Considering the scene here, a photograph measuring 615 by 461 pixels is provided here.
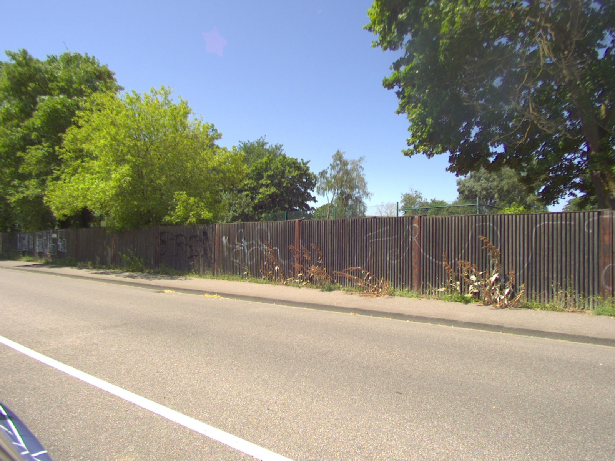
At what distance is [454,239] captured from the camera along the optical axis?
31.2 ft

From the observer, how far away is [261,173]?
67.7 metres

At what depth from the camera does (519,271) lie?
859cm

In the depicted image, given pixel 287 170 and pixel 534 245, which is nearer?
pixel 534 245

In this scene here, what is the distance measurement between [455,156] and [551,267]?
922 cm

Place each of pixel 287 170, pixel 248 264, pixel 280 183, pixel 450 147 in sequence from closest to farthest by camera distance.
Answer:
pixel 248 264 < pixel 450 147 < pixel 287 170 < pixel 280 183

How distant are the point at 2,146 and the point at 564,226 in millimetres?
25164

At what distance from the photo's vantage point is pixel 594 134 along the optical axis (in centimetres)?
1485

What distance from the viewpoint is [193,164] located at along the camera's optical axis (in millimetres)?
16656

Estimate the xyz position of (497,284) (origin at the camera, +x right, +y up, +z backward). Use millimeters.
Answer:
(4361, -1211, -8722)

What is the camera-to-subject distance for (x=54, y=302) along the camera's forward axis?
978cm

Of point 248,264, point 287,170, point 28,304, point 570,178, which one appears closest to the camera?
point 28,304

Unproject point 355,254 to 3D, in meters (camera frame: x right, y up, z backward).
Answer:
(1.41, -0.67, -11.13)

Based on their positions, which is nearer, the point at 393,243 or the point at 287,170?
the point at 393,243

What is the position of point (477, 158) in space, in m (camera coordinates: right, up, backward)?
(7.38, 3.02, -16.57)

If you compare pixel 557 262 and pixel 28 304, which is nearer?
pixel 557 262

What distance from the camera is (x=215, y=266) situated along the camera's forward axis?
48.6ft

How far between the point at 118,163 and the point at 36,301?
7815mm

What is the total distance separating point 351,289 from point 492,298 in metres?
3.82

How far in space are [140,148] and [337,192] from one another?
6366cm

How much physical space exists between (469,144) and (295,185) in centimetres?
5225

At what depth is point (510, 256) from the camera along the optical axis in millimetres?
8788

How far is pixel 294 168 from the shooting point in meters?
66.7
